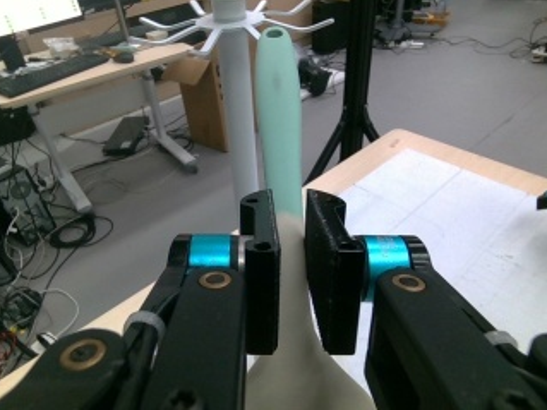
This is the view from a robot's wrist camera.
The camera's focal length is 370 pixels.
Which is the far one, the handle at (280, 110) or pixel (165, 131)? Pixel (165, 131).
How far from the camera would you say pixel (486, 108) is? 2.29m.
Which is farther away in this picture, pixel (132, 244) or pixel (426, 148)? Pixel (132, 244).
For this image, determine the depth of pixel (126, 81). 1.91m.
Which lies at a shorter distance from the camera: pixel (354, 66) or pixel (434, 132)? Pixel (354, 66).
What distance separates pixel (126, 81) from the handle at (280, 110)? 2.05m.
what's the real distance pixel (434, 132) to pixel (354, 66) 0.82m.
